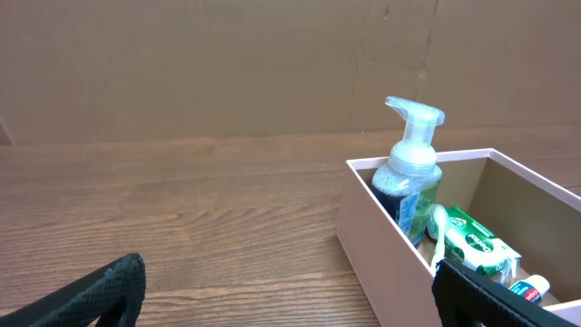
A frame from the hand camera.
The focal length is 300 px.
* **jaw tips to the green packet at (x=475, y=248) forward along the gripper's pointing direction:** 16.7 cm.
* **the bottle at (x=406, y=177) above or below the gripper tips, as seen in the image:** Above.
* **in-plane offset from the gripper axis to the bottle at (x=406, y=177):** 10.8 cm to the right, then 6.1 cm down.
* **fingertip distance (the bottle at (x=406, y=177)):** 21.3 cm.
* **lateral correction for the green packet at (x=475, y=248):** Right.
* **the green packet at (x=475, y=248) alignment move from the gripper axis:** 19.3 cm to the right, then 14.2 cm down.
